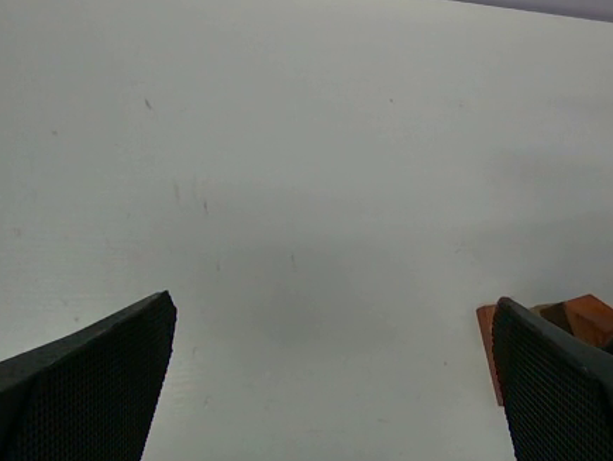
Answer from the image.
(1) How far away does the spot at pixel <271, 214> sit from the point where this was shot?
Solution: ~49.4 cm
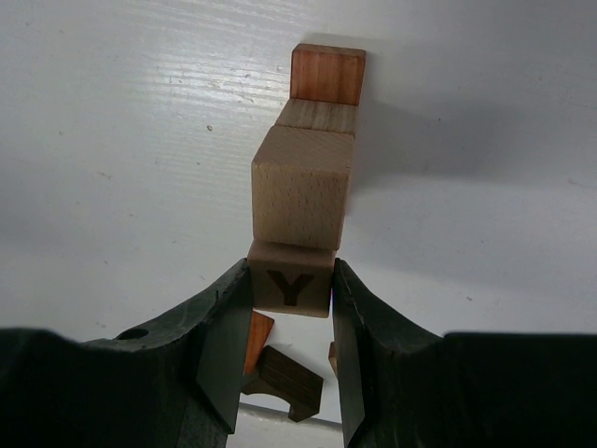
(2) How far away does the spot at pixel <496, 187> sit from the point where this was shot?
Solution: ~18.2 cm
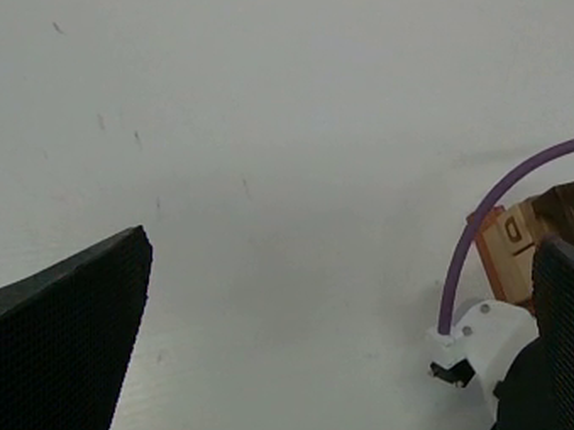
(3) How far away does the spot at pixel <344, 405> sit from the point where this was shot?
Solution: ~46.1 cm
